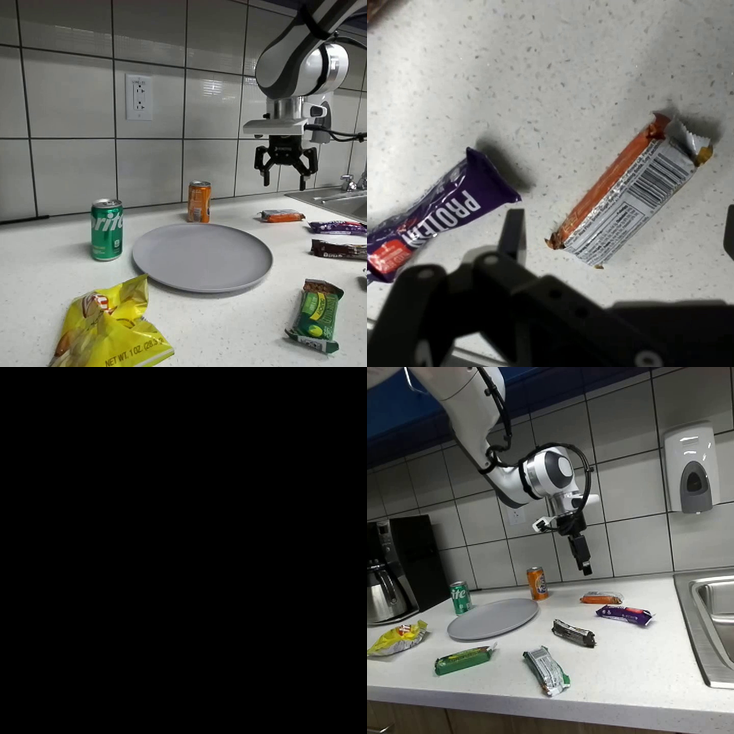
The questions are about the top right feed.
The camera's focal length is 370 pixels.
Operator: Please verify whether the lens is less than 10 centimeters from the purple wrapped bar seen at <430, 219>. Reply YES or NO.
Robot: NO
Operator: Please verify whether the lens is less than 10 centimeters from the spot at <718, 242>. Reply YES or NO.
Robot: NO
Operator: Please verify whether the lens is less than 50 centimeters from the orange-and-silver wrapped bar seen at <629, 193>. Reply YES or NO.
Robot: YES
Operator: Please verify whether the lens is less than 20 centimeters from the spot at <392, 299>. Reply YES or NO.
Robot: YES
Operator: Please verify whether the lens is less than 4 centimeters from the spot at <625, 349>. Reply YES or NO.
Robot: NO
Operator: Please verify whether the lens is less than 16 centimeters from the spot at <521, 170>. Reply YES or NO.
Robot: NO
